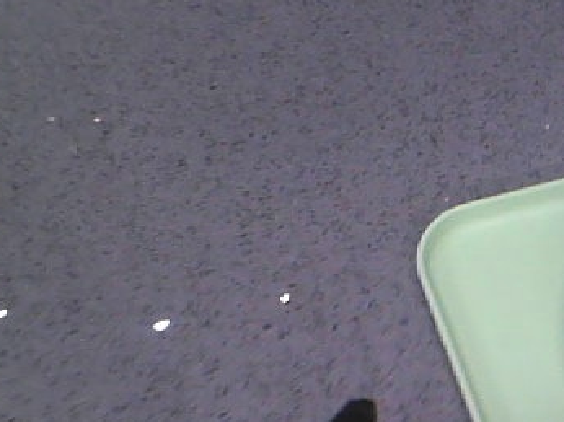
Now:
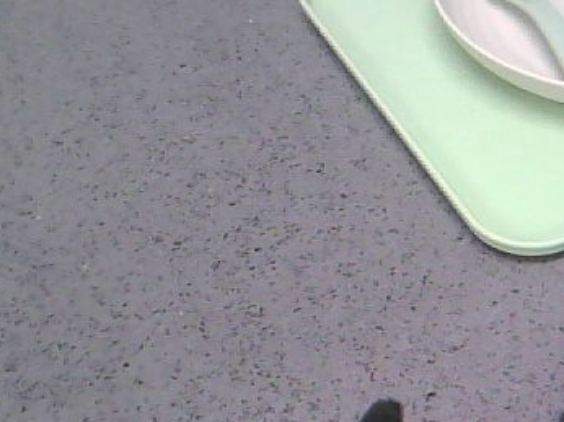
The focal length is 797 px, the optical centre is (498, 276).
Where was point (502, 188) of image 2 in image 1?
out of view
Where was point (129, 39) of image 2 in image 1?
[211, 267]
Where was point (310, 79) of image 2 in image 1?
[413, 386]
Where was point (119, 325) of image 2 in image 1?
out of view
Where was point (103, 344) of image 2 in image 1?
out of view
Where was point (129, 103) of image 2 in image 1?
[197, 378]
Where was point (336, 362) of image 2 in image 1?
out of view
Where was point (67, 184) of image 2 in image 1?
out of view
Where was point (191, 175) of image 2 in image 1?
out of view
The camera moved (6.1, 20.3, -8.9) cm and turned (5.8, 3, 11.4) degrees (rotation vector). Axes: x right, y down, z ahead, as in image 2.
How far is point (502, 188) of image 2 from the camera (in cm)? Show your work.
Match in image 1: out of view, so can't triangulate
Depth by eye ≈ 38.2 cm
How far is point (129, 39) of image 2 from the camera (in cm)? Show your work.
Match in image 1: (211, 267)
Lens distortion: small
With the camera's turn undone = (211, 267) rotated by (-5.8, -3, -11.4) degrees = (173, 411)
Parallax in y = 411 − 39 = 372 px
Pixels from centre = 411 − 276 = 135 px
Depth = (focal length × move down − pixels from centre × move ahead) / parallax = (797 × 20.3 − 135 × (-8.9)) / 372 = (16179.1 − (-1201.5)) / 372 = 17380.6 / 372 = 46.7 cm
